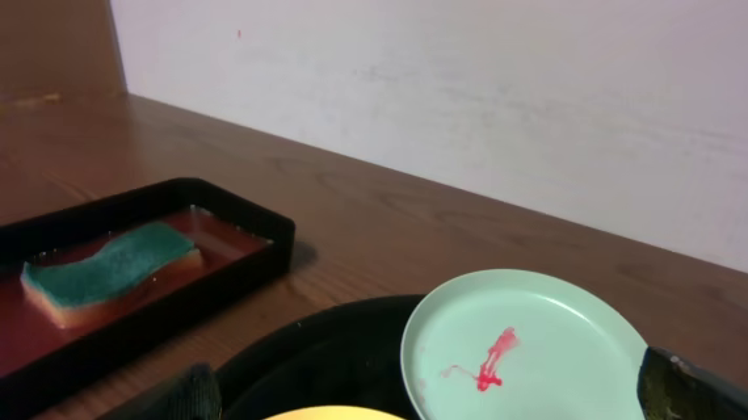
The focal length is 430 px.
Input: How much more must the gripper move forward for its fingers to be level with the tray @ (54, 358)? I need it in metres. Round it. Number only.
Output: 0.13
Input: how far left or right do the fingers have to go to be in line with the sponge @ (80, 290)
I need it in metres. Round it. Number only. Count right as positive.
Output: -0.26
Input: Where is the tray @ (54, 358) left-right relative to the gripper fingers, and how far? I need it in metres. Round it. Number only. Positive means right.
Output: -0.22
Input: How far must you still advance to be level with the sponge? I need it in metres. Round it. Number only.
Output: 0.20
